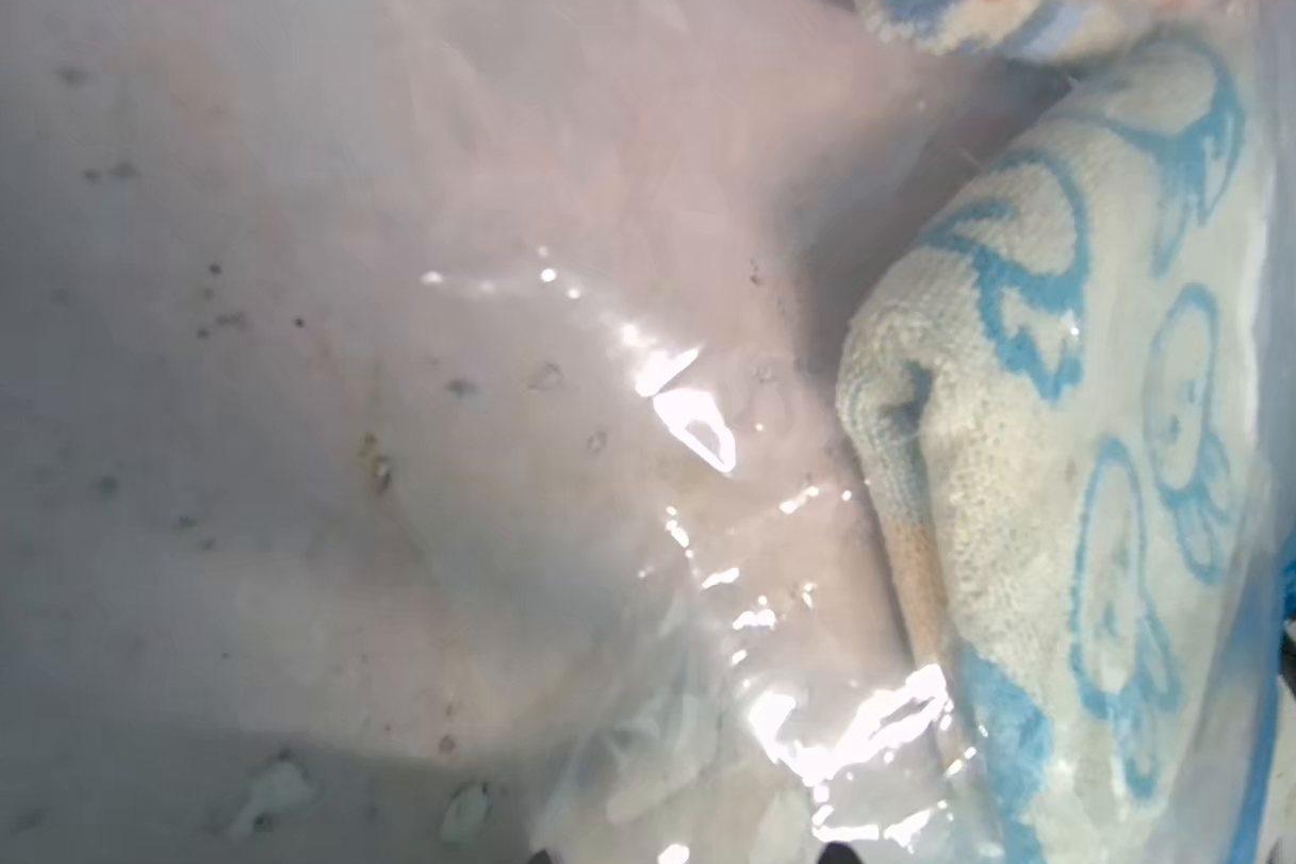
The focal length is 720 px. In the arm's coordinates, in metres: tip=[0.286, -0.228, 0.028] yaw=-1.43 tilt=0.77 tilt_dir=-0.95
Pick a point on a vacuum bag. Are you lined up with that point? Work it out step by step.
Vacuum bag: pixel (800, 730)
Going straight down, the gripper lands at: (624, 800)
Error right in the picture: about 0.039 m
Error up in the picture: about -0.003 m
Picture right, in the arm's axes = (cos(yaw), sin(yaw)) = (cos(-1.43), sin(-1.43)) = (0.140, -0.990)
Picture up, in the arm's axes = (-sin(yaw), cos(yaw)) = (0.990, 0.140)
Move = error right * picture right + error up * picture up = 0.039 * (0.140, -0.990) + (-0.003) * (0.990, 0.140) = (0.002, -0.039) m
New position = tip + move = (0.286, -0.228) + (0.002, -0.039) = (0.288, -0.267) m
Distance to move = sqrt(0.002^2 + (-0.039)^2) = 0.039 m
Lined up (within 0.02 m)? 0.039 >= 0.02, so no
